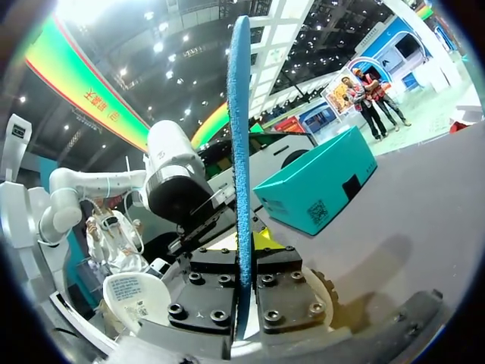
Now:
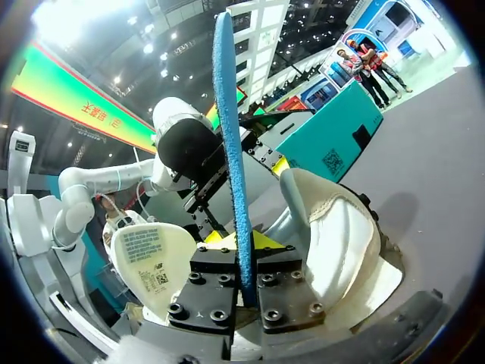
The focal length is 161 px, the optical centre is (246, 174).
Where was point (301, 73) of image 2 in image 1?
[302, 94]
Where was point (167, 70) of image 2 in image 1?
[172, 72]
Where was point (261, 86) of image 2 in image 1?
[262, 102]
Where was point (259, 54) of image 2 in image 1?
[265, 71]
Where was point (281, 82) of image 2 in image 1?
[282, 100]
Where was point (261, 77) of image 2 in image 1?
[263, 93]
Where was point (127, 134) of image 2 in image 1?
[123, 129]
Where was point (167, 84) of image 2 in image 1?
[170, 86]
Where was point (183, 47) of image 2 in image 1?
[193, 51]
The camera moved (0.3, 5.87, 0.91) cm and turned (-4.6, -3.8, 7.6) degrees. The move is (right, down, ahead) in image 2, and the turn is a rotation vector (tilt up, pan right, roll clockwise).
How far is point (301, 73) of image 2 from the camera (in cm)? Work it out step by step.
In image 1: (302, 94)
Lens distortion: too large to triangulate
Depth ≈ 639.7 cm
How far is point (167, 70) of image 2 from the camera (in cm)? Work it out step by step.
In image 1: (172, 72)
Lens distortion: too large to triangulate
Depth ≈ 446.0 cm
